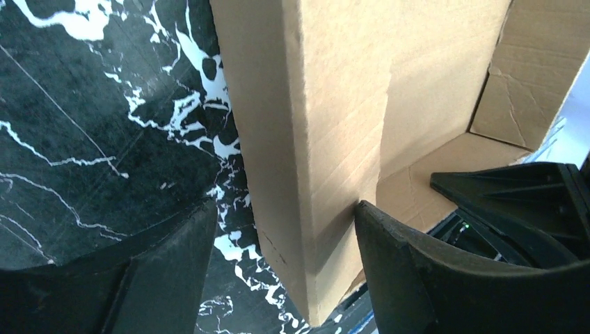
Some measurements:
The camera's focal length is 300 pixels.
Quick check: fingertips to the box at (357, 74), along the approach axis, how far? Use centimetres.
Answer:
0.5 centimeters.
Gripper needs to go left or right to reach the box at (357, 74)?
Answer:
Right.
